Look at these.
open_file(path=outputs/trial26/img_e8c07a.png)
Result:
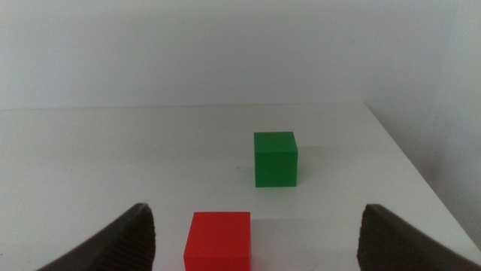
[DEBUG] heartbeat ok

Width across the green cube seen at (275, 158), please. 5.0 centimetres.
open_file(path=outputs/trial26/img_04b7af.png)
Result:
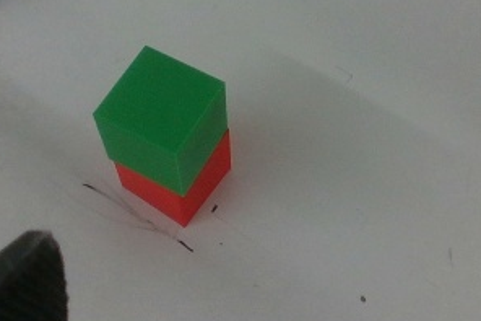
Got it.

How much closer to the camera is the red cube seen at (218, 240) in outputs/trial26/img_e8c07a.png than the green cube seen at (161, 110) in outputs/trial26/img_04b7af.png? 11.3 centimetres.
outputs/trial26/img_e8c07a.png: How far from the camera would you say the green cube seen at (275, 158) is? 39.6 centimetres.
